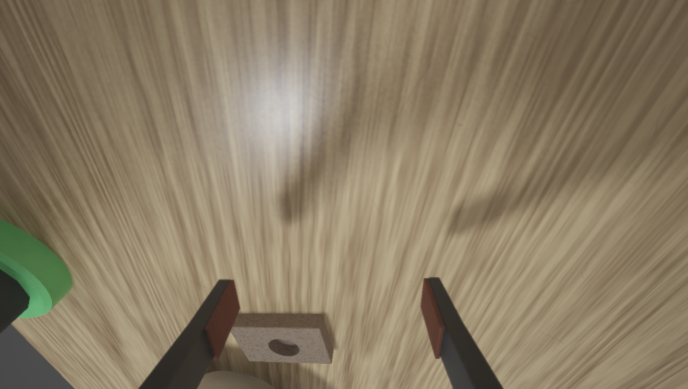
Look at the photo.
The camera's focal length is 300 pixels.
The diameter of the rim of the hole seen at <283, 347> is 2.4 centimeters.
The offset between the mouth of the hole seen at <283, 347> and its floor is 0.9 centimeters.
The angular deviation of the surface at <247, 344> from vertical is 90°.
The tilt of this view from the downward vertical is 36°.
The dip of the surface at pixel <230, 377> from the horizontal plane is 40°.
